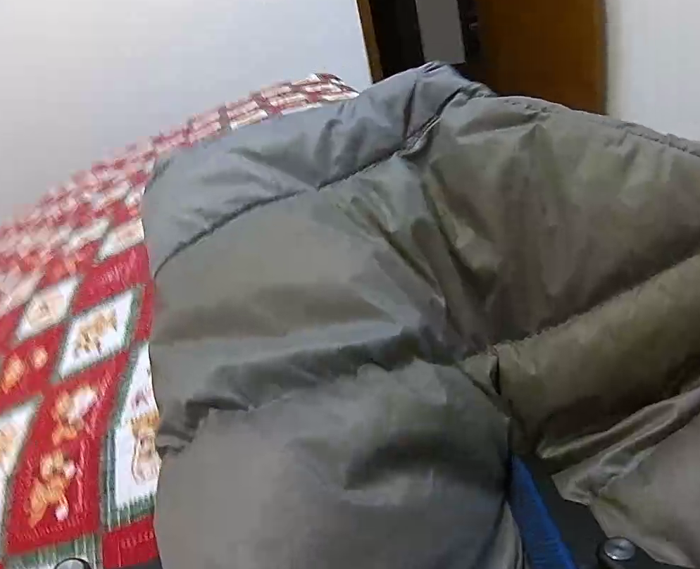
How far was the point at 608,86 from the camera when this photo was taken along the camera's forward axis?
1.747 m

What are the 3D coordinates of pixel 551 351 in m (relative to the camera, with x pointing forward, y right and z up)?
(0.104, 0.052, -0.016)

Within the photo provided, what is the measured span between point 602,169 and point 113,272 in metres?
0.444

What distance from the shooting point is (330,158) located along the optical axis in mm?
139

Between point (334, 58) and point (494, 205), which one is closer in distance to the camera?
point (494, 205)

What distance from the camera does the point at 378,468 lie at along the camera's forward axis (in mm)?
74

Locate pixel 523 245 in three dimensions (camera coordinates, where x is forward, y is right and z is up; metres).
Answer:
(0.114, 0.047, 0.012)

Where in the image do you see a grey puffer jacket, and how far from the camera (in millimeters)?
(368, 302), 99 millimeters

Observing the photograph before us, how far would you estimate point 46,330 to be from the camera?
36.8cm

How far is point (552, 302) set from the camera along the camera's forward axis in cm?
10.9

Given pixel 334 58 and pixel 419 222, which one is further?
pixel 334 58

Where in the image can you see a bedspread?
(8,401)

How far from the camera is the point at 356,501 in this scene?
6.8cm

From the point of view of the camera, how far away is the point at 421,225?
0.396 feet

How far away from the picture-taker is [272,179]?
13.5cm

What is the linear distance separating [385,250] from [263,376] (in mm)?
47

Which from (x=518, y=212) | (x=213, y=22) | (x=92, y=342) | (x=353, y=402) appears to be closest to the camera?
(x=353, y=402)

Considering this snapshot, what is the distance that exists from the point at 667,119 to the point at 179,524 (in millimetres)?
2117

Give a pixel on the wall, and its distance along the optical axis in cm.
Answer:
(114, 41), 155.7 cm

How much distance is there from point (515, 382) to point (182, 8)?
2.130 meters
